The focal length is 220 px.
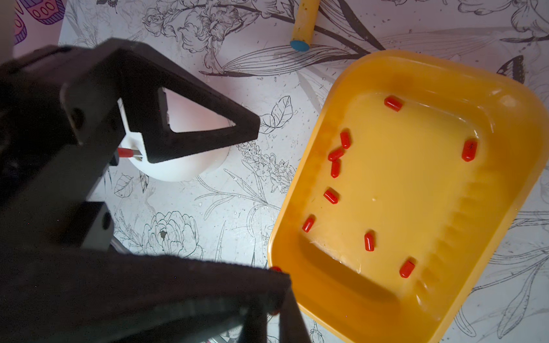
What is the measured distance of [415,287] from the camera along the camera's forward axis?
0.235m

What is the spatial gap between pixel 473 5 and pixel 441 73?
0.347 feet

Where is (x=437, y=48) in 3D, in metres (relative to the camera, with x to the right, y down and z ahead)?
(0.173, -0.122, 0.237)

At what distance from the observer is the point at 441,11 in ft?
0.770

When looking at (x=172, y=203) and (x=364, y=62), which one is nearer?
(x=364, y=62)

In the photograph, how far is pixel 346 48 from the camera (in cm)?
26.8

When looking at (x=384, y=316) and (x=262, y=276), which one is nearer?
(x=262, y=276)

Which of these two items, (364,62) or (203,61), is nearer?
(364,62)

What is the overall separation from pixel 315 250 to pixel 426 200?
0.447 feet

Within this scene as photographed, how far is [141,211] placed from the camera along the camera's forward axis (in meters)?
0.391

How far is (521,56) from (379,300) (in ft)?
0.881

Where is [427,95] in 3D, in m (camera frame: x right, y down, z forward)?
(0.155, -0.072, 0.226)

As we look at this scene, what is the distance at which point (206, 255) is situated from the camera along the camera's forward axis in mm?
343

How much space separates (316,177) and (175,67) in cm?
19.8

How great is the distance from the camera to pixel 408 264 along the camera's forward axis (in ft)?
0.786

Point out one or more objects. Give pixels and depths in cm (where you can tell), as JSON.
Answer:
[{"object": "yellow marker", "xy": [304, 13], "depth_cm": 26.1}, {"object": "tray", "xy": [535, 171]}, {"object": "red sleeve", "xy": [124, 153]}]

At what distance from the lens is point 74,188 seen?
0.291 ft

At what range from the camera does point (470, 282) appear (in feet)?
0.572
